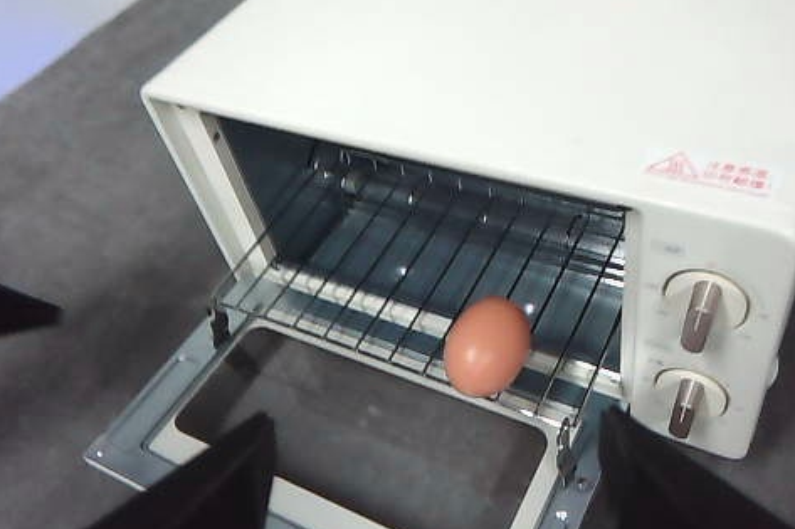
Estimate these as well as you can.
Moving forward 20 in along where it's aimed, does the hand stay short of the egg at (486,346)? (Y/N)
Answer:
N
Sideways move to line up with the egg at (486,346), please. Measure in inches.
Answer:
About 1.1 in right.
